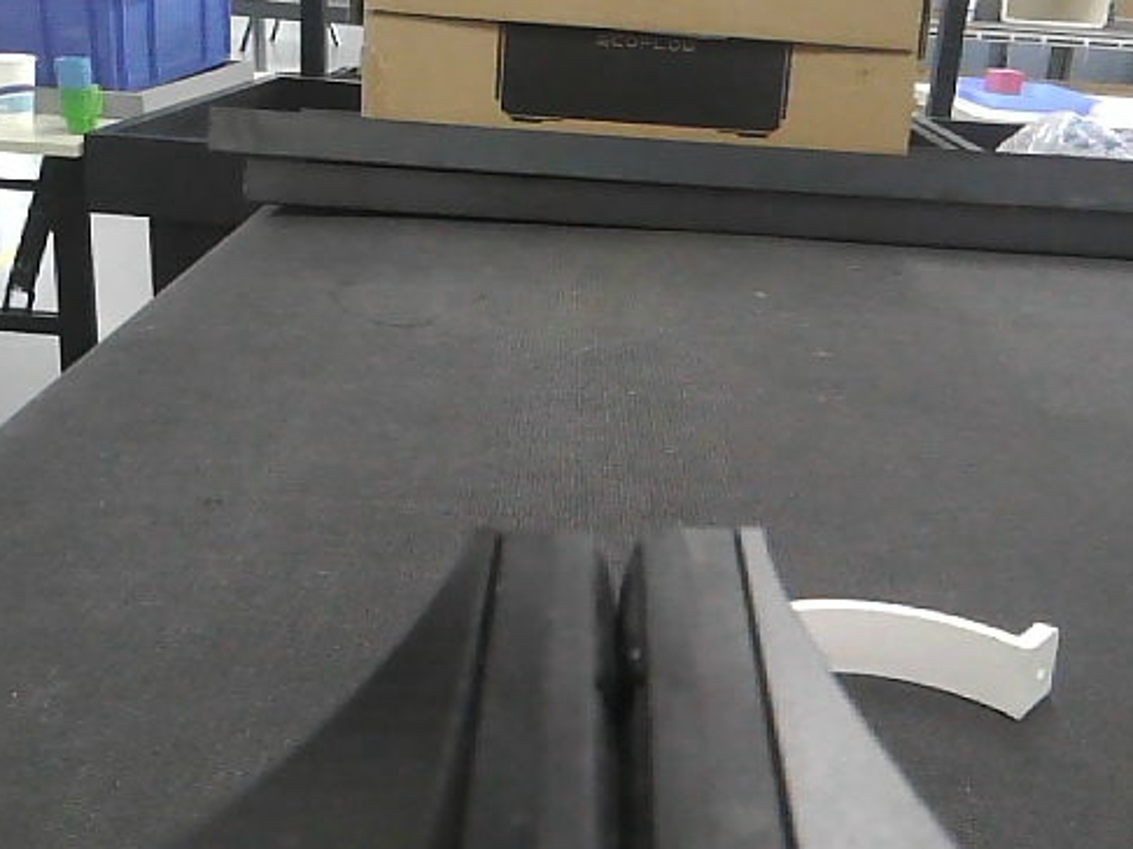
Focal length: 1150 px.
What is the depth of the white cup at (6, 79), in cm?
133.9
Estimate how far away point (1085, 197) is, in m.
0.943
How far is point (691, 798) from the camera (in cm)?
7.6
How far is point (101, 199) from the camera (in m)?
1.289
